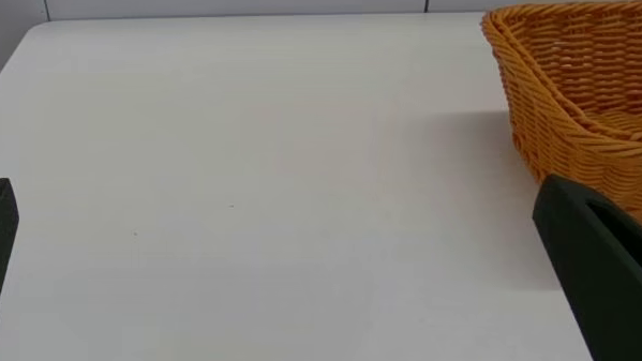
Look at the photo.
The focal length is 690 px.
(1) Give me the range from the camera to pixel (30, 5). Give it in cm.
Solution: Approximately 67.4 cm
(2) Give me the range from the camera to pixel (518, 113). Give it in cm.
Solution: Approximately 49.5 cm
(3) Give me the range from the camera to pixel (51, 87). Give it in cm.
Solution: Approximately 58.7 cm
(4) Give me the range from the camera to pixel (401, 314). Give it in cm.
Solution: Approximately 39.8 cm
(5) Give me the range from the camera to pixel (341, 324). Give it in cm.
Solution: Approximately 38.9 cm
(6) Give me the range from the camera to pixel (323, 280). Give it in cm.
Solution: Approximately 41.7 cm
